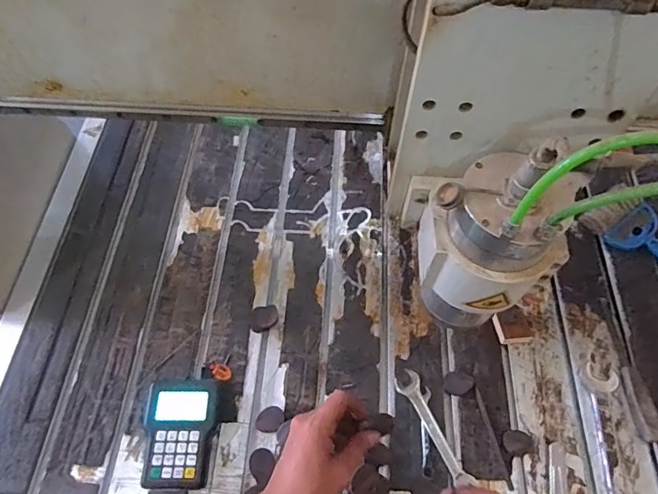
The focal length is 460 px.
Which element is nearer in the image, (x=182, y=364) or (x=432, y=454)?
(x=432, y=454)

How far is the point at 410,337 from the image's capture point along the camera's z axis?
2.553 feet

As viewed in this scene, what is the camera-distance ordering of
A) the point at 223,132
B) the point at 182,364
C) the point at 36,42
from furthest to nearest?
the point at 223,132, the point at 182,364, the point at 36,42

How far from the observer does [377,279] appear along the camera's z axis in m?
0.833

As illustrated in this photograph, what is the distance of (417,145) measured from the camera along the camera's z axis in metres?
0.451

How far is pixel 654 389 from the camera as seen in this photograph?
0.732 m

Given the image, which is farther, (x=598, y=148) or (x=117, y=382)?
(x=117, y=382)

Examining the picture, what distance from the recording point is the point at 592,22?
332 millimetres

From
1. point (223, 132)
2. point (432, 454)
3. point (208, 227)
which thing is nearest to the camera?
point (432, 454)

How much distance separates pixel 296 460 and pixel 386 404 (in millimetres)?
321

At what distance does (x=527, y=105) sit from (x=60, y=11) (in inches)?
18.72

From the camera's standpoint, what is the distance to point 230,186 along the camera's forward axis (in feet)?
3.037

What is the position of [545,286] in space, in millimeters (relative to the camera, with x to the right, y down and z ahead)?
(384, 71, 823)

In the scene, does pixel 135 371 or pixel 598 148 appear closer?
pixel 598 148

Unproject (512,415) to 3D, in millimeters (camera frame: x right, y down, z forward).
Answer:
(283, 260, 715)

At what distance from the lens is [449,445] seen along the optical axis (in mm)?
703

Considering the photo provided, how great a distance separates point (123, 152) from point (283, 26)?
0.613 metres

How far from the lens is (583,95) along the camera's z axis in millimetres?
385

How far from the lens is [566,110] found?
40.3 centimetres

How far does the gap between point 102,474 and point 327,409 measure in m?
0.442

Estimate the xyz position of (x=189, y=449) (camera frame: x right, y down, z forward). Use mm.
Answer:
(-200, 291, 666)

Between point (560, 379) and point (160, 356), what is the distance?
0.650 meters

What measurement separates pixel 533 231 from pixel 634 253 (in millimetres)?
600
